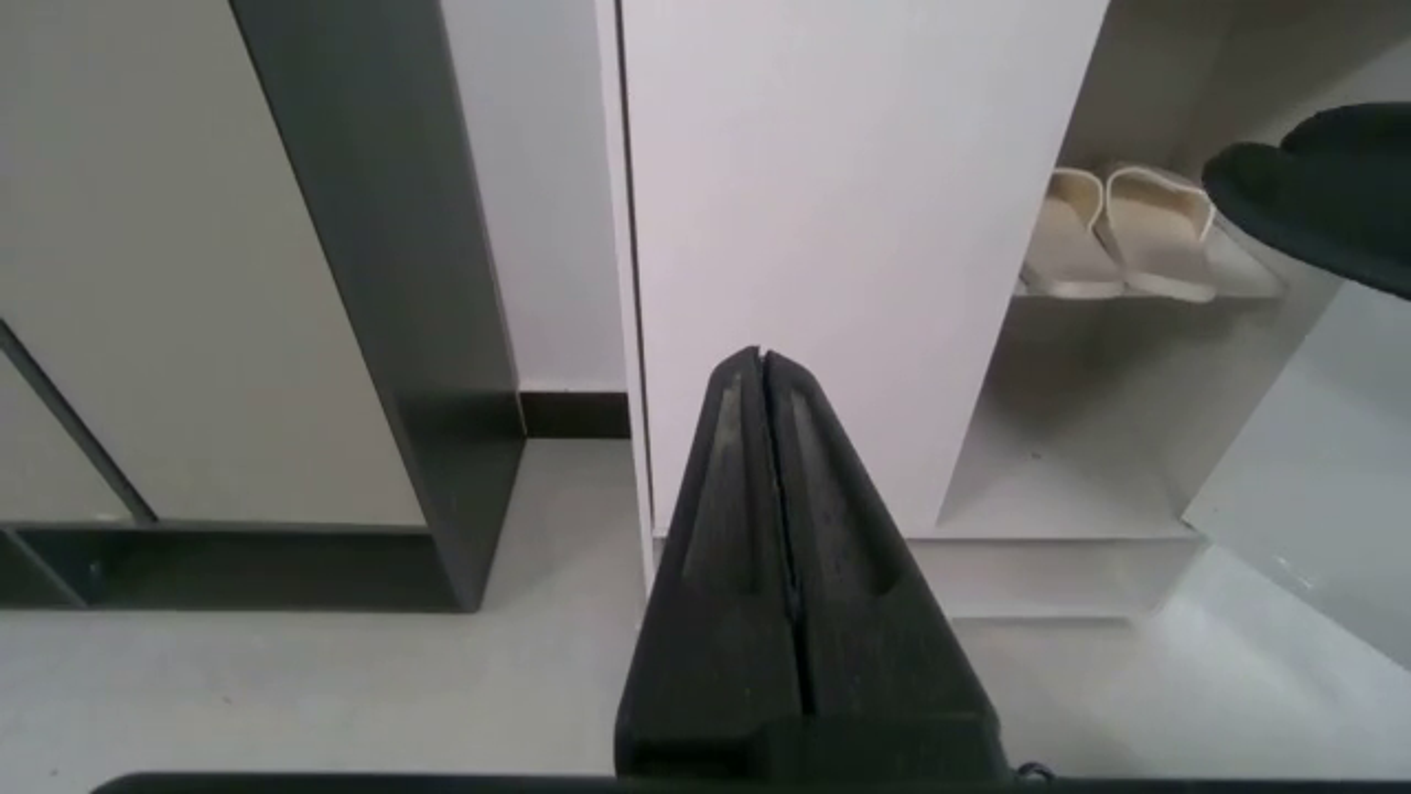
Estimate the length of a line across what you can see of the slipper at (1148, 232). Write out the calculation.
True size ~ 8.4 cm
Opposite edges: (1099, 232), (1207, 232)
Size in the image = 1207 - 1099 = 108 px
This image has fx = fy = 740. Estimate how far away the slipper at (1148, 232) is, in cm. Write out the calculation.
Depth = focal length * true size / size in the image = 740 * 8.4 / 108 = 57.6 cm
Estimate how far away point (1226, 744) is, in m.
0.638
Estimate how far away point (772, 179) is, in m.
0.418
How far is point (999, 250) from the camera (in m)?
0.446
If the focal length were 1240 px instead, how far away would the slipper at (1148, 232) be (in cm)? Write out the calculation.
Depth = focal length * true size / size in the image = 1240 * 8.4 / 108 = 96.4 cm
